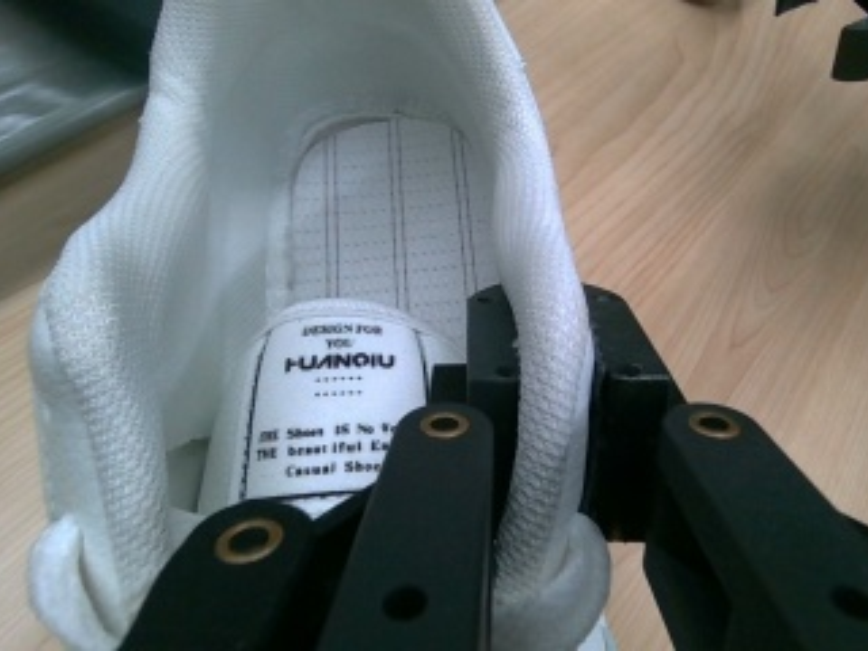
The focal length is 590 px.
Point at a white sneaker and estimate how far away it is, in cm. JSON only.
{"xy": [337, 196], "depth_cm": 16.1}
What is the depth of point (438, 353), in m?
0.13
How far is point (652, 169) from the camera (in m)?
0.31
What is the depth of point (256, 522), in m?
0.06
